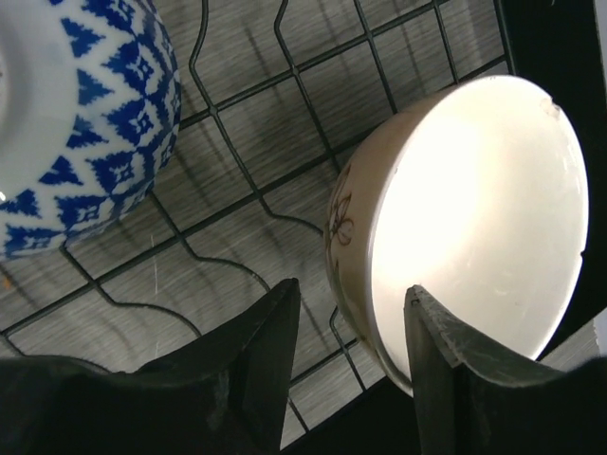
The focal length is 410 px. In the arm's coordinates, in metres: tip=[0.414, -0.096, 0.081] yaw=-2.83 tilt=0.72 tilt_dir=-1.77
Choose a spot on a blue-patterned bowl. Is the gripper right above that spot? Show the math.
Blue-patterned bowl: pixel (70, 81)
Going straight down, the gripper lands at: (349, 282)
Gap right in the image ≈ -0.075 m
Gap up in the image ≈ 0.065 m
Image right, in the arm's axes = (cos(yaw), sin(yaw)) = (cos(-2.83), sin(-2.83)) = (-0.952, -0.307)
Image up, in the arm's axes = (-sin(yaw), cos(yaw)) = (0.307, -0.952)
Move = gap right * image right + gap up * image up = -0.075 * (-0.952, -0.307) + 0.065 * (0.307, -0.952) = (0.091, -0.039) m
Target = tip + move = (0.414, -0.096) + (0.091, -0.039) = (0.505, -0.135) m
Distance to move = sqrt(0.091^2 + (-0.039)^2) = 0.099 m
Lined up (within 0.02 m)? 0.099 >= 0.02, so no
